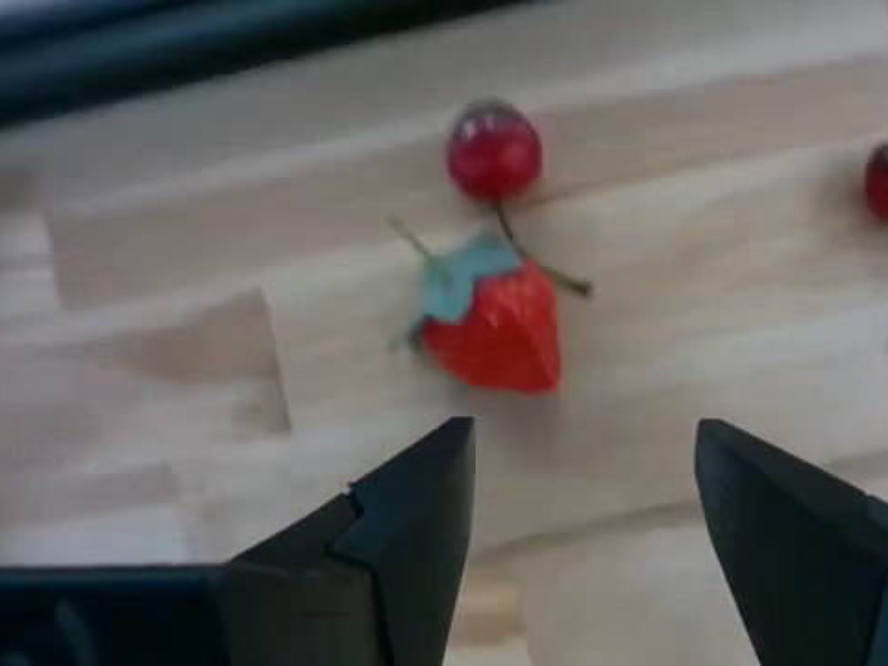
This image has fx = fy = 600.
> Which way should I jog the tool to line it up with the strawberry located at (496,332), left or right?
Left.
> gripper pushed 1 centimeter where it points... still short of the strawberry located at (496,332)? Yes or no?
Yes.
